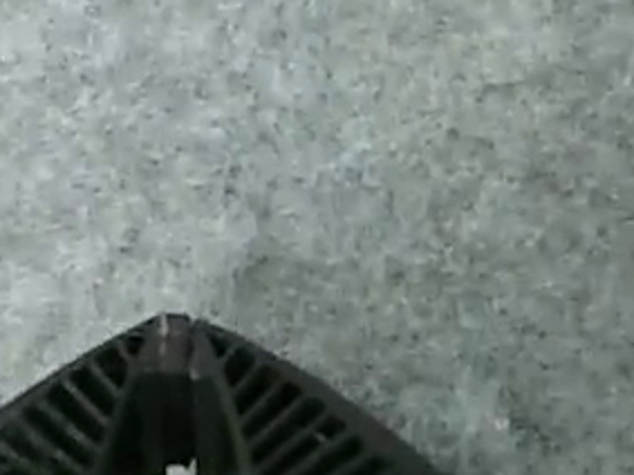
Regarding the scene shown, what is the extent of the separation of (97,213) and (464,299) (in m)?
0.052

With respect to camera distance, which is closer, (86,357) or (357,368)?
(86,357)

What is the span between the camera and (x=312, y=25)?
0.140m

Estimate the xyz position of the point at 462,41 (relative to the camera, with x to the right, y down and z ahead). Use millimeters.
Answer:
(20, -26, 138)

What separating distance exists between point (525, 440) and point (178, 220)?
0.054m

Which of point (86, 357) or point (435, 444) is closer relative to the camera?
point (86, 357)

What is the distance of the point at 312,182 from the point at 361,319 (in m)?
0.019

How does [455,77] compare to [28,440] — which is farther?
[455,77]

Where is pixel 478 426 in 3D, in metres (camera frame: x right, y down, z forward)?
(0.021, 0.024, 0.137)

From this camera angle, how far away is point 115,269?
0.142 meters

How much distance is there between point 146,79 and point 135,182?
15mm

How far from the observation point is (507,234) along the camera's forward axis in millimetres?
137

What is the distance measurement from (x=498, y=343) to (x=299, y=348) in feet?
0.085

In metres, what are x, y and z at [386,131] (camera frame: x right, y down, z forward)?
(0.009, -0.014, 0.138)

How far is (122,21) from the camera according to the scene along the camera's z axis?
142 millimetres

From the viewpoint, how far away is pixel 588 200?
0.136 metres

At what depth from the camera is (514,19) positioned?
0.450 ft

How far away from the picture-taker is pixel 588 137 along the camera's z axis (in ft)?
0.446

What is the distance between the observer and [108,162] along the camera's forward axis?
0.466 ft

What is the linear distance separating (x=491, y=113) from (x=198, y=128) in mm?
40

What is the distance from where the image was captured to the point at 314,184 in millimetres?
139
